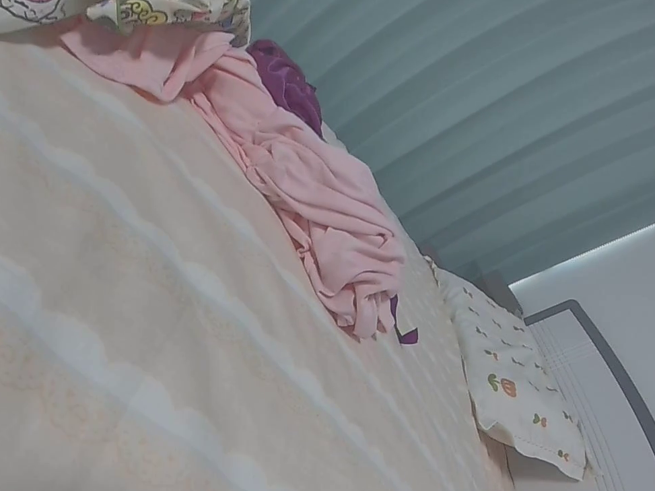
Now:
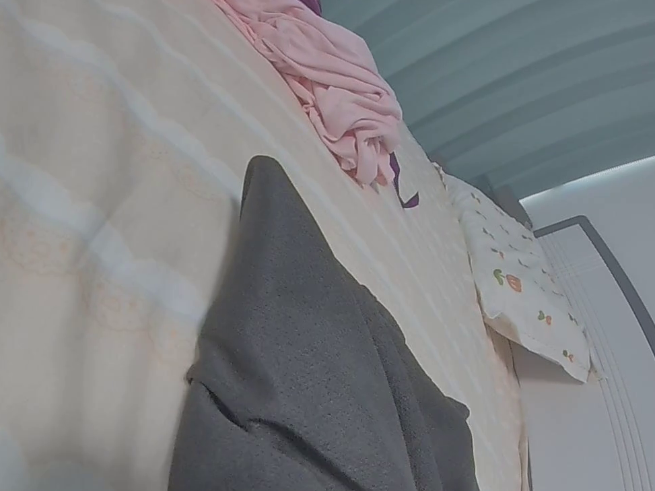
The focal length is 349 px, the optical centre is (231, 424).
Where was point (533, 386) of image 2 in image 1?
[528, 486]
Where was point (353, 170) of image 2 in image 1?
[350, 327]
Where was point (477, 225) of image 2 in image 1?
[470, 324]
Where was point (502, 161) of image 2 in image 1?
[492, 247]
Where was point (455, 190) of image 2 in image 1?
[447, 287]
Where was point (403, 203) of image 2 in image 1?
[401, 338]
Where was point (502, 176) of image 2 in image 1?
[492, 261]
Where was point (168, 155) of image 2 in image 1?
[115, 432]
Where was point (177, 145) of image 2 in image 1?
[128, 407]
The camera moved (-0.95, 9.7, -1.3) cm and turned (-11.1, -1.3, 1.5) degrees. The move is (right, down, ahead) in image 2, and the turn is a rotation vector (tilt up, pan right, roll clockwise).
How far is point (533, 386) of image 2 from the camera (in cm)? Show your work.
In image 1: (528, 486)
Lens distortion: too large to triangulate
Depth ≈ 74.4 cm
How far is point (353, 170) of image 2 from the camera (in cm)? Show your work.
In image 1: (350, 327)
Lens distortion: too large to triangulate
Depth ≈ 26.8 cm
